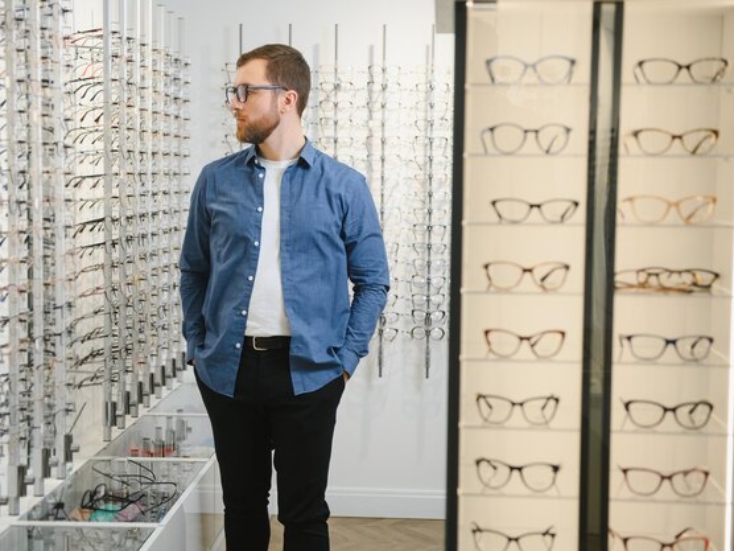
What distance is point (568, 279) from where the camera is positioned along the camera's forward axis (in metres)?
2.68

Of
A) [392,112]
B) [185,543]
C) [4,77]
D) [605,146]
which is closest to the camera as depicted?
[605,146]

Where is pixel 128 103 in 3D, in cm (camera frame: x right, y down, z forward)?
(-92, -66, 435)

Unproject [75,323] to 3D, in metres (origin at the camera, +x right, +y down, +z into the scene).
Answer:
(-0.98, 0.16, 3.81)

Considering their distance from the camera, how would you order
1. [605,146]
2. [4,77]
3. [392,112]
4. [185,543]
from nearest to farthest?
[605,146], [4,77], [185,543], [392,112]

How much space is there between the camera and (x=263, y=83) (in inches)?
127

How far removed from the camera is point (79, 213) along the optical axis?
12.7ft

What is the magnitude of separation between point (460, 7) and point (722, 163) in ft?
2.29

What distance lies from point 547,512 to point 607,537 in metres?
0.16

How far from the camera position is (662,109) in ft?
8.62

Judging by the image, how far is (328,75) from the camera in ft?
18.0

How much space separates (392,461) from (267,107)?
291 cm

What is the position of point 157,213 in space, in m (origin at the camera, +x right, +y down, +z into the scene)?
(-0.88, -0.26, 4.77)

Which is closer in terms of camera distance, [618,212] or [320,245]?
[618,212]

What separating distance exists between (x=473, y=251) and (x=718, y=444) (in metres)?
0.74

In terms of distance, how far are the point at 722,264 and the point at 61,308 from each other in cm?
205

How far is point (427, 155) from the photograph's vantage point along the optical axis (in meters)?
5.47

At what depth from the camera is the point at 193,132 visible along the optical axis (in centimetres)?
557

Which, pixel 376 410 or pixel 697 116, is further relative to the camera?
pixel 376 410

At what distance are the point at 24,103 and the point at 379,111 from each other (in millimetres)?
2508

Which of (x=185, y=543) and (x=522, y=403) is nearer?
(x=522, y=403)

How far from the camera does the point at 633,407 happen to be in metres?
2.72

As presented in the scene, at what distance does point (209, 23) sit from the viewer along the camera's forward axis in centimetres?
551
